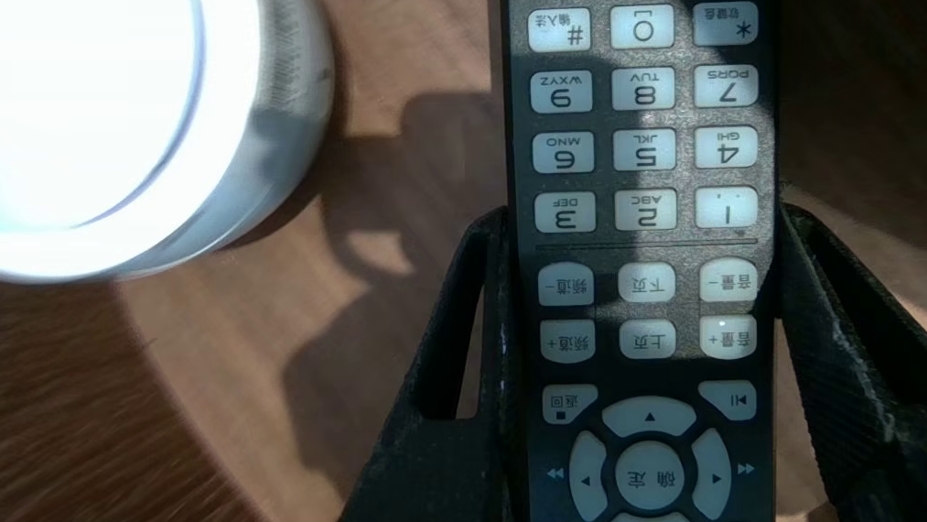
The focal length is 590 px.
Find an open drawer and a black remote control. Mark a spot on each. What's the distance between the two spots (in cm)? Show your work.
Open drawer: at (393, 324), depth ≈ 16.7 cm
Black remote control: at (643, 77), depth ≈ 9.9 cm
Gap across the image ≈ 8.0 cm
Depth gap = 16.7 − 9.9 = 6.8 cm
Total distance = √(gap across the image² + depth gap²) = √(8.0² + 6.8²) = 10.5 cm
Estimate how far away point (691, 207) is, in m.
0.10
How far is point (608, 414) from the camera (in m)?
0.10
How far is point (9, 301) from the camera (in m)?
0.15
